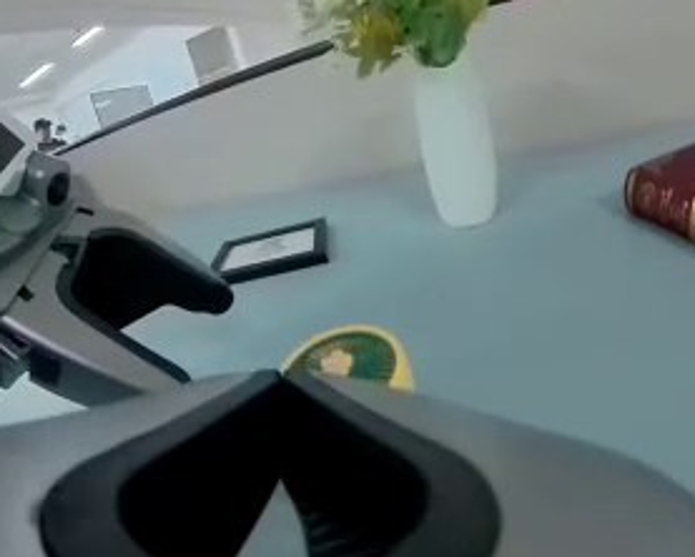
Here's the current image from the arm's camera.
Q: In three-dimensional space, how far apart are point (134, 58) and point (46, 86), in centimetres?
A: 125.4
Q: Point (134, 58) vs point (23, 232): is the first one farther from the camera? Yes or no?
A: yes
Q: How far into the scene is point (46, 86), counting from the camera, in centimetres?
A: 341.9
Q: what is distance between point (23, 232) and point (553, 141)
Use centimetres.
A: 68.2
Q: What's the depth to point (558, 372), in centimetres?
A: 22.7
Q: How far is point (410, 174) from where the picture was taken, in centimetres?
A: 61.7
Q: Are the camera and point (154, 252) separated by more than 35 centimetres? Yes or no?
A: no
Q: What depth does the camera see point (553, 141) at, in centimetres?
A: 56.9
